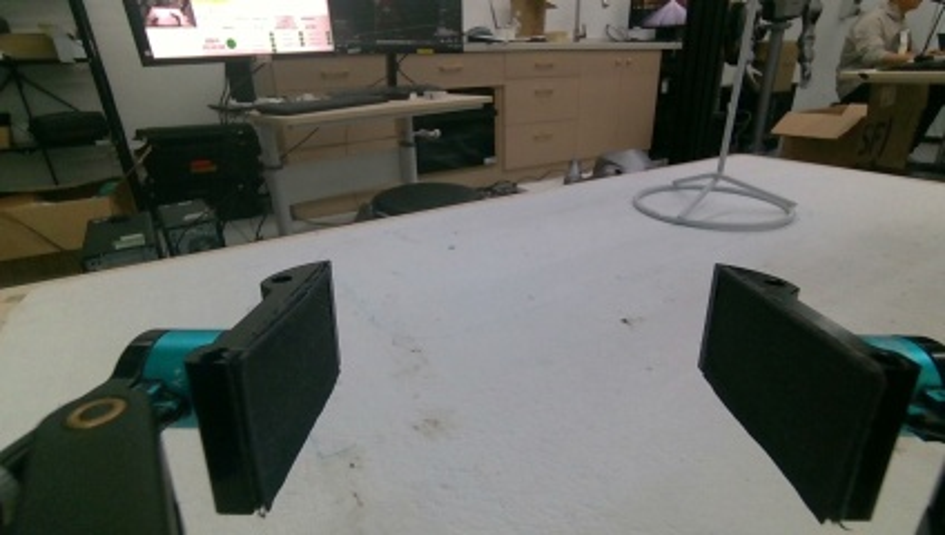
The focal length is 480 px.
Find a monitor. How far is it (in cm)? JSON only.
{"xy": [237, 25], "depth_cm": 142.6}
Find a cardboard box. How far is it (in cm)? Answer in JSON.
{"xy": [841, 130], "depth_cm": 162.6}
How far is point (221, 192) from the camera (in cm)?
224.0
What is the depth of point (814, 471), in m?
0.070
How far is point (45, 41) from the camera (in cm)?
207.8
